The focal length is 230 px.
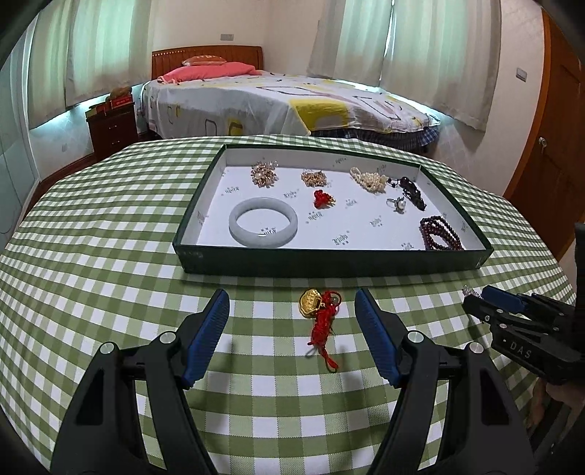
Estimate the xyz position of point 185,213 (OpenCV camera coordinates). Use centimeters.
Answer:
(-9.2, -1.9, 17.8)

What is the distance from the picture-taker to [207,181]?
0.236 m

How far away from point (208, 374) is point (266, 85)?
0.932m

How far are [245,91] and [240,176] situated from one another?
1.427 feet

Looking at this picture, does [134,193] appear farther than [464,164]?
No

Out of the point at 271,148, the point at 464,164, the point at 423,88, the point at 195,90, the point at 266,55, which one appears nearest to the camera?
the point at 271,148

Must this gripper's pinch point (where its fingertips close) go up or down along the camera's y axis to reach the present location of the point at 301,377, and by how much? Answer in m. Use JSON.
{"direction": "down", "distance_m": 0.056}

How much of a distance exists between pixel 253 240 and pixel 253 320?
0.075m

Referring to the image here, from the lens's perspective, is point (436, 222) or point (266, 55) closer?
point (436, 222)

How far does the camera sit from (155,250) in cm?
18.8

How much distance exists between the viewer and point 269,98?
0.504m

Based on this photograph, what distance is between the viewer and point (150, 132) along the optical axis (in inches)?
67.52

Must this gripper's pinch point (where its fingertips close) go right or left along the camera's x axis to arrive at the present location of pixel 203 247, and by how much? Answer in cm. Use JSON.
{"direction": "left", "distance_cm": 6.3}

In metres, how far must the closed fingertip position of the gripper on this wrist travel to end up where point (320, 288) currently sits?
0.053

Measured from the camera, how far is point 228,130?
0.664 meters

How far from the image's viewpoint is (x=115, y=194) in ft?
0.826

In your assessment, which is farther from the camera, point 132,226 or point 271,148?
point 271,148

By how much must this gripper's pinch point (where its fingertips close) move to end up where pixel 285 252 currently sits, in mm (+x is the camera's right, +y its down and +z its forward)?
(-5, -23, 28)

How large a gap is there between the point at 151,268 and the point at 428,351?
0.207m

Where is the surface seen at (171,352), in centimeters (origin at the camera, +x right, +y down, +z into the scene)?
(-4.3, 4.1, 6.3)

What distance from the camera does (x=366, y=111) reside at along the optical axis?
66.5 centimetres

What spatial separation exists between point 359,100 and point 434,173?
647 millimetres

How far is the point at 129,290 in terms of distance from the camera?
15.1 cm

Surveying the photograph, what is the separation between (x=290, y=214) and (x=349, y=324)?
126 mm

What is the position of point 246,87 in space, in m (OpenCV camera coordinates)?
(-0.162, -0.515, 0.648)

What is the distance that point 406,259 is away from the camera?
17.6 centimetres

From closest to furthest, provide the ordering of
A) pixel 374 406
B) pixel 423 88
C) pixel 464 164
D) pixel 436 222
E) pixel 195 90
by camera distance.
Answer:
pixel 374 406 < pixel 436 222 < pixel 195 90 < pixel 423 88 < pixel 464 164
